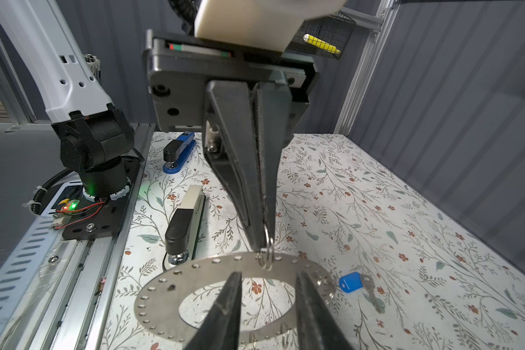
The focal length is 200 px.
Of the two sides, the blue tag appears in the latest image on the right.
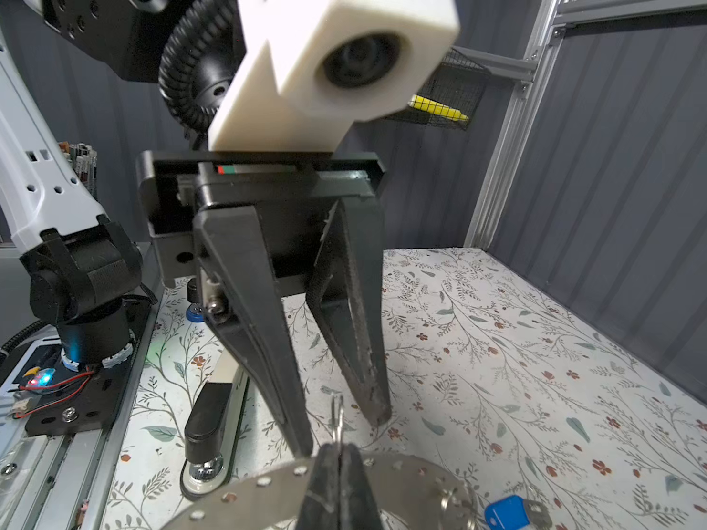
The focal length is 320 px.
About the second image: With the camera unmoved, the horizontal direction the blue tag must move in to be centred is left.
